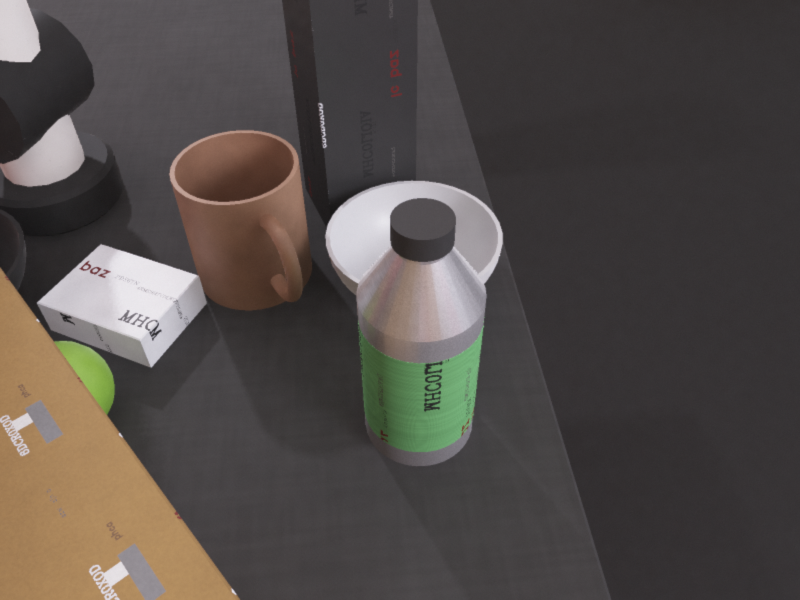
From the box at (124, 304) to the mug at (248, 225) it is 10.0 centimetres.
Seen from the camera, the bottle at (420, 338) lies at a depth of 33.5 centimetres.
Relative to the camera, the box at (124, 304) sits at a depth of 46.7 centimetres.
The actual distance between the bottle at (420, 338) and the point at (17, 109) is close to 33.6 centimetres.
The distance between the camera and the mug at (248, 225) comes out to 44.8 centimetres.
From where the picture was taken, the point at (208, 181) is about 50.4 centimetres away.
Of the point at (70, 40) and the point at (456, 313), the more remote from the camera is the point at (70, 40).
